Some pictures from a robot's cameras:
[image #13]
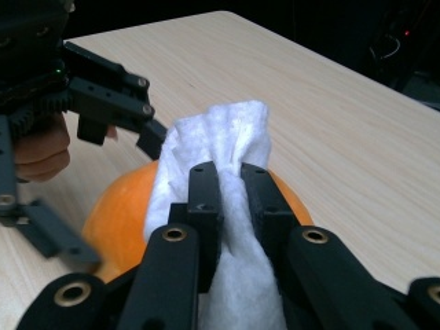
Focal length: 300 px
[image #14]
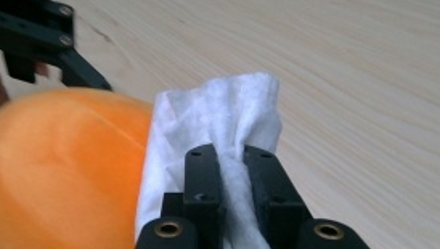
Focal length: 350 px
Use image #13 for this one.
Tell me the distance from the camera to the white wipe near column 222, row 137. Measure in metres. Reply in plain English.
Judging by eye, the white wipe near column 222, row 137 is 0.124 metres from the camera.
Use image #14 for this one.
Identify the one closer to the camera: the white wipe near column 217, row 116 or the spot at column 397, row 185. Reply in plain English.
Looking at the white wipe near column 217, row 116 and the spot at column 397, row 185, what sits nearer the lens is the white wipe near column 217, row 116.
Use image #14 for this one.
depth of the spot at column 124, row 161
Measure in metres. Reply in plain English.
The distance between the camera and the spot at column 124, row 161 comes out to 0.113 metres.
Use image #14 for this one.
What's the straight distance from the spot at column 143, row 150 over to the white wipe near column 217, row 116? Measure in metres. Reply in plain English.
Taking depth into account, the spot at column 143, row 150 and the white wipe near column 217, row 116 are 0.030 metres apart.
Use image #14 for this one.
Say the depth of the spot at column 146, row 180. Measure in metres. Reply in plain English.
Relative to the camera, the spot at column 146, row 180 sits at a depth of 0.101 metres.
